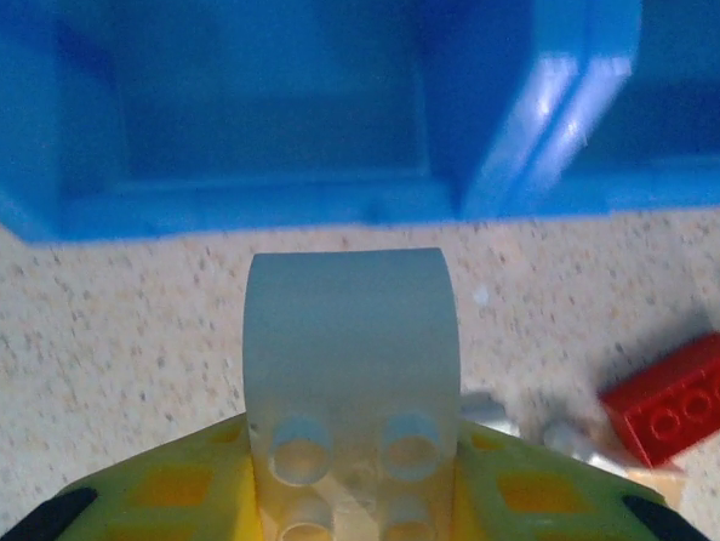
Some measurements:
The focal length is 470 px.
- Tell me how far into the scene point <176, 138> sits, measured from the camera.
- 19.6 cm
- What depth does the camera see point <479, 138> at?
- 13.0 cm
- Straight-line distance, point <479, 138> to point <670, 142>?
- 13.3 cm
- Measure how much further back point <670, 142> is relative to point <514, 192>.
- 6.7 cm
- Tell me the distance between point <514, 192> and point <371, 124>.
- 8.1 cm
- What distance is point <74, 404> from the camera at?
- 21.3 cm
